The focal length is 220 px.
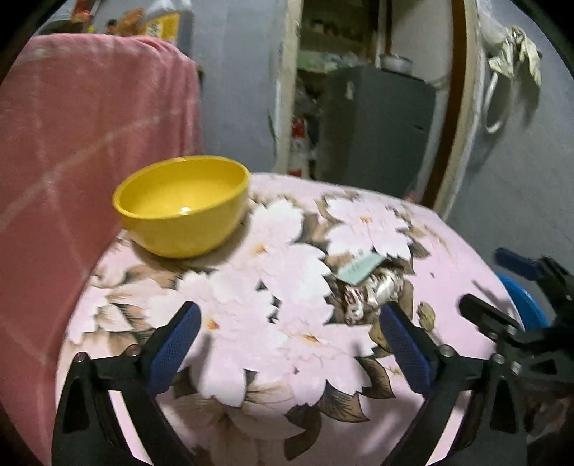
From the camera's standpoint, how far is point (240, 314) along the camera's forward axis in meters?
0.16

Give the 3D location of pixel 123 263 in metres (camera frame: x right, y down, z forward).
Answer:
(-0.157, 0.021, 0.166)

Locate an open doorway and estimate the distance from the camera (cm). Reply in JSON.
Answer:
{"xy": [359, 90], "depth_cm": 78.0}

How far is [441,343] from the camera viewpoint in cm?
13.4

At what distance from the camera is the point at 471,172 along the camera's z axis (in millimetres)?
656

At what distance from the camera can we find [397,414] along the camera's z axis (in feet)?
0.30

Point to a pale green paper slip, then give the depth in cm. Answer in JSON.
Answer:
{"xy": [361, 267], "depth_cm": 17.3}

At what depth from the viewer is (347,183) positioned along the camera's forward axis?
1080 mm

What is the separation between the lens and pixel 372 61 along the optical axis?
123.3 cm

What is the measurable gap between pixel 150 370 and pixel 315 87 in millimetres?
1636

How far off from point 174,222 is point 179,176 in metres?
0.12

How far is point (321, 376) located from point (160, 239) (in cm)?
15.3

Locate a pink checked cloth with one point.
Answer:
(72,143)

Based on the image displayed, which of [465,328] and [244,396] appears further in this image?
[465,328]

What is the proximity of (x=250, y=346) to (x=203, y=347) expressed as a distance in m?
0.03

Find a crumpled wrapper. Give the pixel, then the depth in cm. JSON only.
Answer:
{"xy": [373, 292], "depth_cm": 16.0}

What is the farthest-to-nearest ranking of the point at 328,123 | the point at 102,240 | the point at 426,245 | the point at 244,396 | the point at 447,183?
1. the point at 328,123
2. the point at 447,183
3. the point at 426,245
4. the point at 102,240
5. the point at 244,396

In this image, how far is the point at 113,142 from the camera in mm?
168

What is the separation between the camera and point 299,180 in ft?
1.01

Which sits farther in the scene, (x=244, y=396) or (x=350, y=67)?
(x=350, y=67)

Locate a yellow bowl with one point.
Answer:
(183,208)

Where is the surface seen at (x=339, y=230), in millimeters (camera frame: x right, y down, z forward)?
(53, -12, 226)

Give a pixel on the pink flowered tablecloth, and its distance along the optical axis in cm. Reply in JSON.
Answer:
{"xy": [251, 344], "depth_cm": 13.8}
